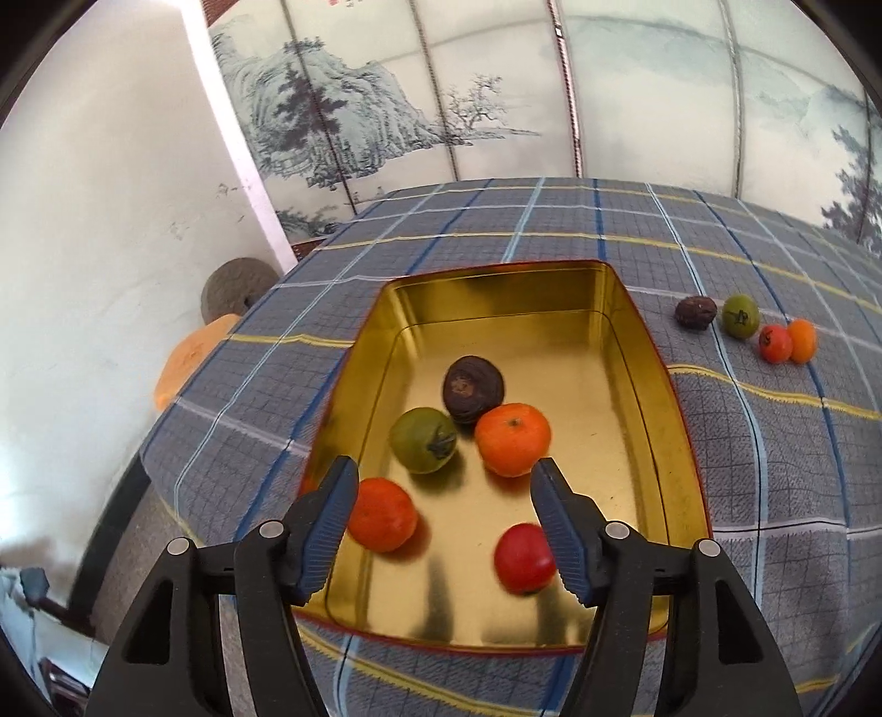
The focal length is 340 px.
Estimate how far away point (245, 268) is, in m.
1.375
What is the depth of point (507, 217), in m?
0.430
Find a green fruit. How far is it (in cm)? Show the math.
Location: (424, 434)
Endpoints: (400, 462), (447, 415)
Size in pixels = √((447 - 400)² + (462 - 415)²) = 66 px
Physical size ≈ 3.5 cm
Distance from the camera = focal length × physical size / size in pixels = 340 × 3.5 / 66 = 18.0 cm
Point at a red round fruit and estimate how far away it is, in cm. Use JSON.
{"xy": [522, 558], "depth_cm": 12.4}
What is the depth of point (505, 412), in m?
0.169
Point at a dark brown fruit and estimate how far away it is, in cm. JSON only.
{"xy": [693, 312], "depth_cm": 20.6}
